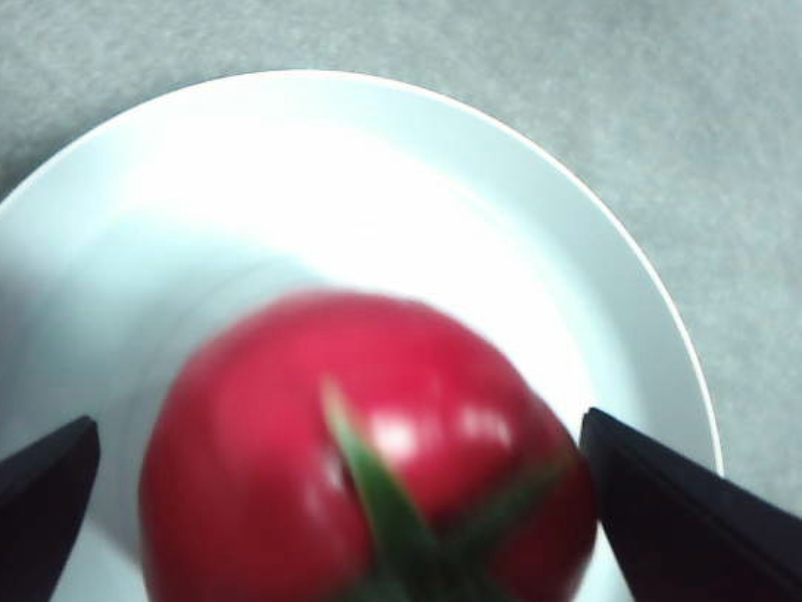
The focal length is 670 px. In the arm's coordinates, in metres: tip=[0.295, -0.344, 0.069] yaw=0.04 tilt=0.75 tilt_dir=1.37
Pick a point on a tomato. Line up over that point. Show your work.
Tomato: pixel (345, 504)
Going straight down, the gripper lands at: (347, 430)
Error right in the image ≈ -0.007 m
Error up in the image ≈ -0.014 m
Image right, in the arm's axes = (cos(yaw), sin(yaw)) = (cos(0.04), sin(0.04)) = (0.999, 0.040)
Image up, in the arm's axes = (-sin(yaw), cos(yaw)) = (-0.040, 0.999)
Move = error right · image right + error up · image up = -0.007 · (0.999, 0.040) + (-0.014) · (-0.040, 0.999) = (-0.006, -0.014) m
New position = tip + move = (0.295, -0.344) + (-0.006, -0.014) = (0.289, -0.358) m
Distance to move = √((-0.006)² + (-0.014)²) = 0.015 m
Lined up to begin with (within 0.02 m)? 0.015 < 0.02, so yes
